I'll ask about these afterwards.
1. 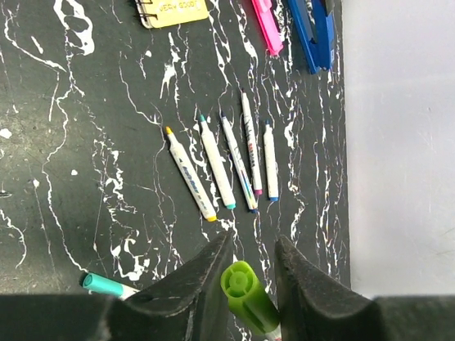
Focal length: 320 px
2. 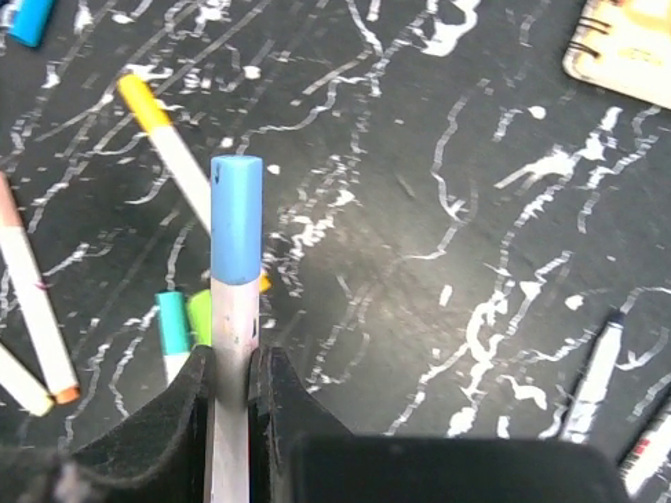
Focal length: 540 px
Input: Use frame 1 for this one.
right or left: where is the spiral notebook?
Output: left
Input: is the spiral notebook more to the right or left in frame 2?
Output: right
